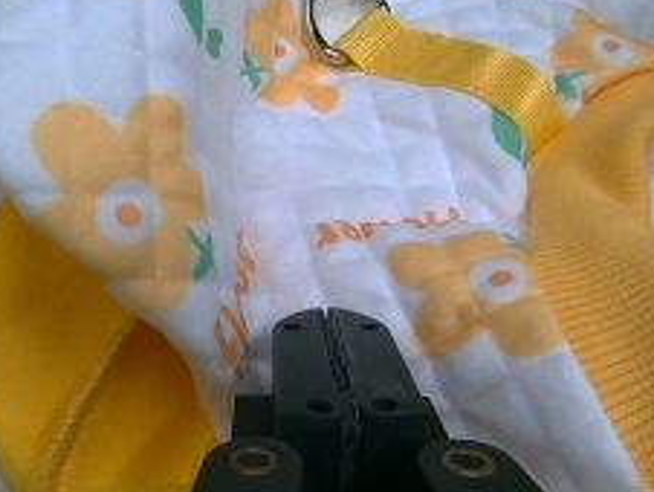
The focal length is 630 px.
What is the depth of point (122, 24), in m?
0.09
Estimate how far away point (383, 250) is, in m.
0.11
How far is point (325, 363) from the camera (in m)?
0.09
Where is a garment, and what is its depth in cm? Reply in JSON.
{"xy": [218, 183], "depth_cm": 9.7}
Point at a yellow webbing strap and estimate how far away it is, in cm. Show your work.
Location: (392, 50)
Edge pixels: (359, 23), (563, 126)
Apparent size = sqrt((563 - 359)^2 + (126 - 23)^2) = 229 px
Real size ≈ 5.2 cm
Distance from the camera = focal length * real size / apparent size = 630 * 5.2 / 229 = 14.3 cm
